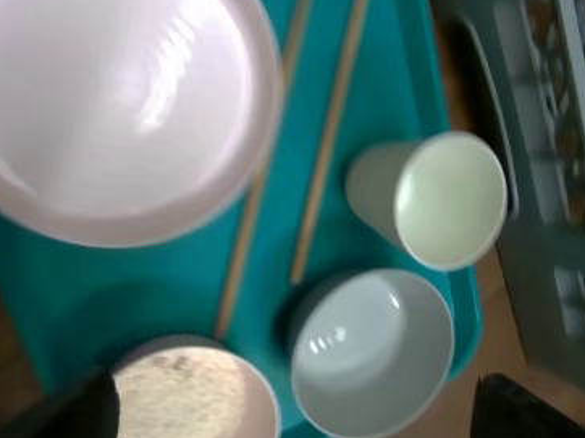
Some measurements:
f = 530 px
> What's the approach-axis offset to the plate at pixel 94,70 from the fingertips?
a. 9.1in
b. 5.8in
a
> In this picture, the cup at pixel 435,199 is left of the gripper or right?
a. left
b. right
b
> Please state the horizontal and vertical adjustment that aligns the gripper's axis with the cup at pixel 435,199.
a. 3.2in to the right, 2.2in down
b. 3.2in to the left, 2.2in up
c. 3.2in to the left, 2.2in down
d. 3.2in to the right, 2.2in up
a
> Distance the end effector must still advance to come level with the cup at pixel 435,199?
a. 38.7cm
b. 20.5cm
b
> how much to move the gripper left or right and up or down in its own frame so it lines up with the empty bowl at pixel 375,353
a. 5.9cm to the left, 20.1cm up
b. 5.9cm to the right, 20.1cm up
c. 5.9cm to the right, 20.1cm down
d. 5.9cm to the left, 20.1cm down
c
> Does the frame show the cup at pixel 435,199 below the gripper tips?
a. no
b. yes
a
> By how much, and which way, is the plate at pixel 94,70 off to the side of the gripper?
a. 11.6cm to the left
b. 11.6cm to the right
a
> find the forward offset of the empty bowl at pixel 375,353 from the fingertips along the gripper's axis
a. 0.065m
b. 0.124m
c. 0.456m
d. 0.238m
d
